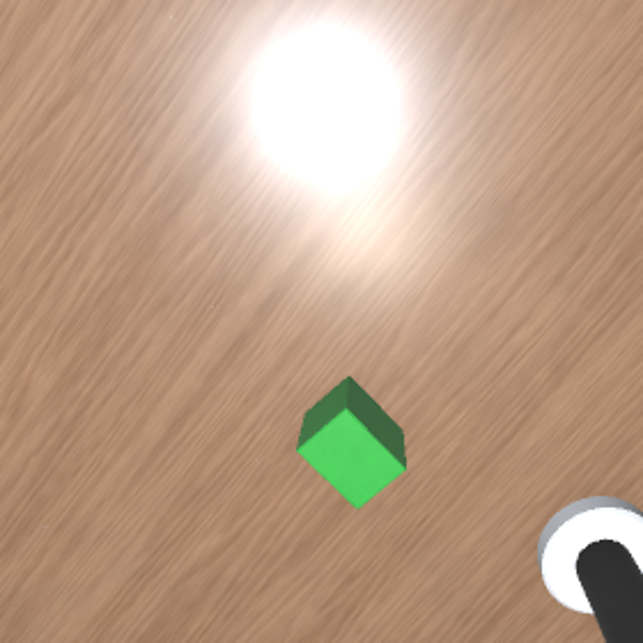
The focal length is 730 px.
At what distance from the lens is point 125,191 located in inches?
18.91

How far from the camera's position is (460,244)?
47.2 centimetres

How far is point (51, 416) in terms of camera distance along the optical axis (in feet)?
1.719

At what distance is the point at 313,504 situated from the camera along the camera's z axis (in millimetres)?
528

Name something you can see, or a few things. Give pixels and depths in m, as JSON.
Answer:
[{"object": "block", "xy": [352, 442], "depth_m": 0.445}]

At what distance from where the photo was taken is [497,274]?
475mm

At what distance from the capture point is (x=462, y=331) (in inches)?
19.18

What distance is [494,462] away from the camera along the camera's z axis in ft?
1.674
